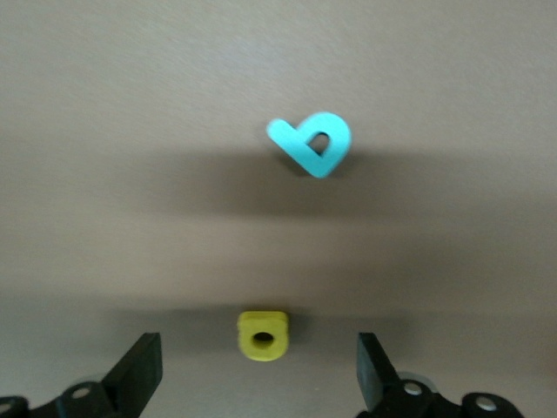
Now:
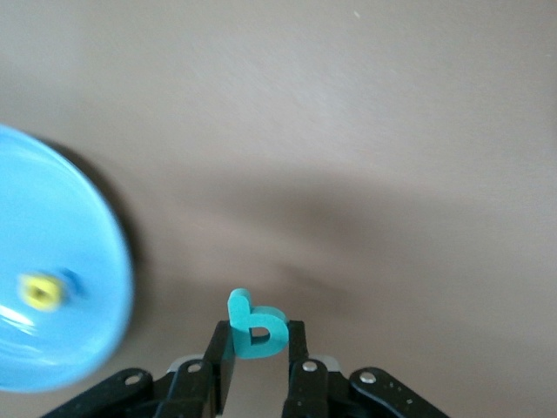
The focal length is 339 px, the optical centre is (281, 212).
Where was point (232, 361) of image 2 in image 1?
on the gripper
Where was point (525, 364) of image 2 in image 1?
[531, 147]
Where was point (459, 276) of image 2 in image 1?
[388, 14]
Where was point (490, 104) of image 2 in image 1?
out of view
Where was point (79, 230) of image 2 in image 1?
out of view
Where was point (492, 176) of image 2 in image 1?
out of view
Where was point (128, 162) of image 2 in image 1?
out of view
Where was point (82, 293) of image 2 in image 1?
out of view
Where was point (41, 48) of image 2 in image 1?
out of view
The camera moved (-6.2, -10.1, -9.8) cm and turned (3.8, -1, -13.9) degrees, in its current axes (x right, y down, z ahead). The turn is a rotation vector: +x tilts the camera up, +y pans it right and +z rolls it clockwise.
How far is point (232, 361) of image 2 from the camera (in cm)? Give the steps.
Match in image 1: it moves with the camera, so can't triangulate
Depth ≈ 15.5 cm
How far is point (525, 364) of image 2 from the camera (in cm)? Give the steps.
Match in image 1: (531, 147)
Lens distortion: small
Without the rotation = (531, 147) rotated by (-3.8, 1, 13.9) degrees = (545, 232)
Shift in y = 232 − 364 = -132 px
Pixels from centre = 232 − 212 = 20 px
Depth = (focal length × move down − pixels from centre × move ahead) ÷ shift = (339 × (-10.1) − 20 × (-9.8)) ÷ (-132) = (-3423.9 − (-196)) ÷ (-132) = -3227.9 ÷ (-132) = 24.5 cm
